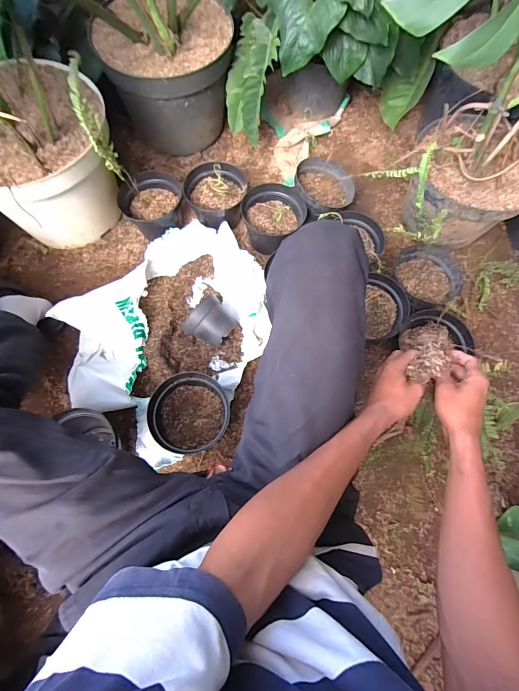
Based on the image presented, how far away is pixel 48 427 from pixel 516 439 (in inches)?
39.34

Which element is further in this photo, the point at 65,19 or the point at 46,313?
the point at 65,19

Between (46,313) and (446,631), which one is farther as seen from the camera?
(46,313)

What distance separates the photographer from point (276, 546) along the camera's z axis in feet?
1.029

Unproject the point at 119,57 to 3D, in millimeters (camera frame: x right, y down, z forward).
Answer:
(-338, -694, 808)

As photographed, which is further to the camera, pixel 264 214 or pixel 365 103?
pixel 365 103

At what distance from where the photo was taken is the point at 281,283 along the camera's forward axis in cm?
43.6

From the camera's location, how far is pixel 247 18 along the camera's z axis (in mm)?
896

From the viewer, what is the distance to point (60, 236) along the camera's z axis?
0.836 meters

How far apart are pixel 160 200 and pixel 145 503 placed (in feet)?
2.573

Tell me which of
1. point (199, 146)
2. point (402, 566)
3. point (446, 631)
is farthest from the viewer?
point (199, 146)

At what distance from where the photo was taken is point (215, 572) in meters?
0.286

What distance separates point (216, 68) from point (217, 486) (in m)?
0.988

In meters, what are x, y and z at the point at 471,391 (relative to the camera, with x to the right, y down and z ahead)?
(0.287, 0.062, 0.459)

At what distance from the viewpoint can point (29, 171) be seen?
27.22 inches

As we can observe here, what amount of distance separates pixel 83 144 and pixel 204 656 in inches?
35.36

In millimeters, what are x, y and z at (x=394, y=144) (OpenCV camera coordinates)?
(449, -667, 1124)

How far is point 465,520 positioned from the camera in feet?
1.255

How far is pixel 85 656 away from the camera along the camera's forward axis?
232 mm

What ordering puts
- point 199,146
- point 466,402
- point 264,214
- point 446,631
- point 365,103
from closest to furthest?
point 446,631
point 466,402
point 264,214
point 199,146
point 365,103

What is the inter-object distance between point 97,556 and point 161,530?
84 mm

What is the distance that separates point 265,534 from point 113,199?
90.9 centimetres

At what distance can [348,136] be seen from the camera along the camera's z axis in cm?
112.5
